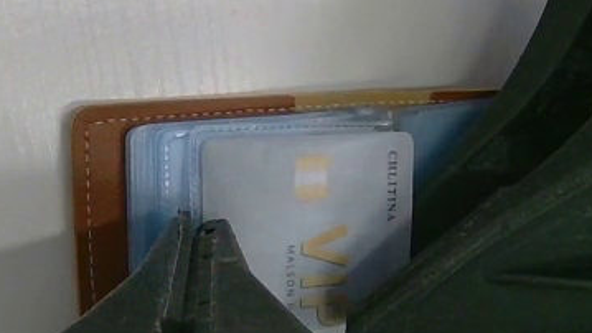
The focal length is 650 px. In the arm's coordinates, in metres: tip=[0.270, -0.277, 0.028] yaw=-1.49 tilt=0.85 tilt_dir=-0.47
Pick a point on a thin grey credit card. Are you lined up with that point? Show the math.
Thin grey credit card: at (315, 203)
Spot straight below the gripper: (180, 220)
Offset right in the picture ≈ 0.028 m
Offset up in the picture ≈ 0.005 m
Picture right, in the arm's axes = (cos(yaw), sin(yaw)) = (cos(-1.49), sin(-1.49)) = (0.081, -0.997)
Picture up, in the arm's axes = (-sin(yaw), cos(yaw)) = (0.997, 0.081)
Move = offset right × picture right + offset up × picture up = 0.028 × (0.081, -0.997) + 0.005 × (0.997, 0.081) = (0.007, -0.028) m
Target = tip + move = (0.270, -0.277) + (0.007, -0.028) = (0.277, -0.305) m
Distance to move = √(0.007² + (-0.028)²) = 0.029 m
Lined up (within 0.02 m)? 0.029 ≥ 0.02, so no
